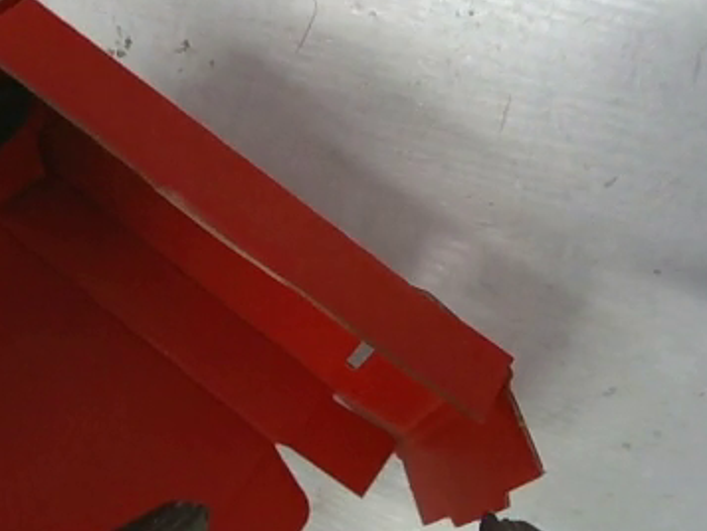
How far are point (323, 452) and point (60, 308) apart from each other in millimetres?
88

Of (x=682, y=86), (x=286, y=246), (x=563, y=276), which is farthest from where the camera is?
(x=563, y=276)

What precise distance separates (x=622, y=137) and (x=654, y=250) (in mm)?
33

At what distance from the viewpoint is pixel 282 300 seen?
0.762 ft

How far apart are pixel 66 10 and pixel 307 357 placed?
143 mm

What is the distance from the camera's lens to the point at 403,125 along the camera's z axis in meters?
0.23

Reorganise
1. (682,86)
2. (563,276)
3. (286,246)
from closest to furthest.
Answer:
1. (286,246)
2. (682,86)
3. (563,276)

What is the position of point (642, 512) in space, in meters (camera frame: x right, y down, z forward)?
(0.087, 0.074, 0.241)

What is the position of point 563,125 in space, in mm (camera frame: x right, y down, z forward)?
(58, -39, 215)

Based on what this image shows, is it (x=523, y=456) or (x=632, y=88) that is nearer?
(x=523, y=456)

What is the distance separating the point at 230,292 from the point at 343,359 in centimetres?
4.0

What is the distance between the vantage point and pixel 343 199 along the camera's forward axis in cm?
24.4

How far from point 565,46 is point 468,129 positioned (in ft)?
0.12

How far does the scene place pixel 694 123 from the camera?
0.20 metres

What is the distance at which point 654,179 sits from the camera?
8.31 inches

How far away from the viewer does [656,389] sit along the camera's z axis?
0.23 metres

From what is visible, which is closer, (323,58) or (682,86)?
(682,86)

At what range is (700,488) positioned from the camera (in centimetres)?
23.3

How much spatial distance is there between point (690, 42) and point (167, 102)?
133 mm

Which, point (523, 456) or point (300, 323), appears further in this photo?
point (300, 323)

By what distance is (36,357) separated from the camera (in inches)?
8.42

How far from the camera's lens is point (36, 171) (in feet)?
0.77

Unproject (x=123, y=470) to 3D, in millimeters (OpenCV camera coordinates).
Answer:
(-61, 54, 210)
